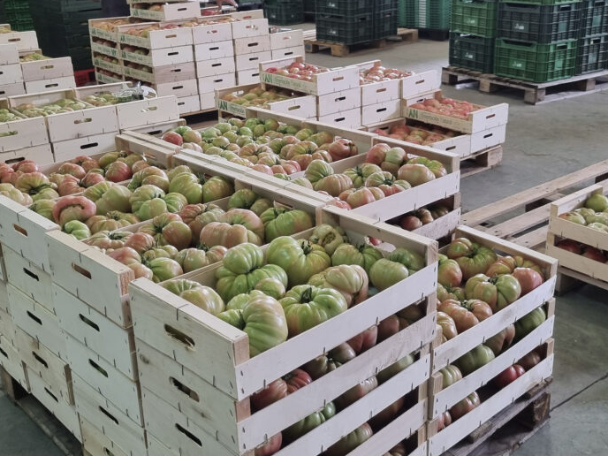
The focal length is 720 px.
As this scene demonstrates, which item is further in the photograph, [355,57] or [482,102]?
[355,57]

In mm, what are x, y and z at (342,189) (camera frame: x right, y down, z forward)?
(192, -191, 3574)

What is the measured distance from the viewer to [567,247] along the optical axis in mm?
4437

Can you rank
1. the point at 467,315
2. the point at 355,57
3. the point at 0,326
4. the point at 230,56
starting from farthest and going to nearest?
1. the point at 355,57
2. the point at 230,56
3. the point at 0,326
4. the point at 467,315

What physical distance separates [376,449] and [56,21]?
9.37 m

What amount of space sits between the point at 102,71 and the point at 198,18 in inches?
57.2

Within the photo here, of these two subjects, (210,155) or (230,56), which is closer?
(210,155)

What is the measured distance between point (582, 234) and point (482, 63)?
19.2ft

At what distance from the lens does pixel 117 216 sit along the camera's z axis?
3192mm

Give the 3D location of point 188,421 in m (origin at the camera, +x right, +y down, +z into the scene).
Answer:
(-0.35, 0.59, 2.23)

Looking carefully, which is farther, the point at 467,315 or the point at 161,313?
the point at 467,315

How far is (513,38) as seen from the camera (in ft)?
29.6

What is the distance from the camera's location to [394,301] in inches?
94.1

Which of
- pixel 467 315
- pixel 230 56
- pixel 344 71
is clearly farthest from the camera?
pixel 230 56

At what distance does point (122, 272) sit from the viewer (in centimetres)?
229

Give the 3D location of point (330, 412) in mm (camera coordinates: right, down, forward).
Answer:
(88, 612, 2401)

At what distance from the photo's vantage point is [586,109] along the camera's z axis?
28.5 feet

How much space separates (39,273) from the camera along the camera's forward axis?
2.87 metres

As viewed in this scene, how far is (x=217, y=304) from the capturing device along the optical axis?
2.32 meters

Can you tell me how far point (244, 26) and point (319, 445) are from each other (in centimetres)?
667

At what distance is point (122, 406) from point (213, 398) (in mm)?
665

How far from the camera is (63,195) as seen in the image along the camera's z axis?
361 centimetres

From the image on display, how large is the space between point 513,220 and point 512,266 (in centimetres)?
195
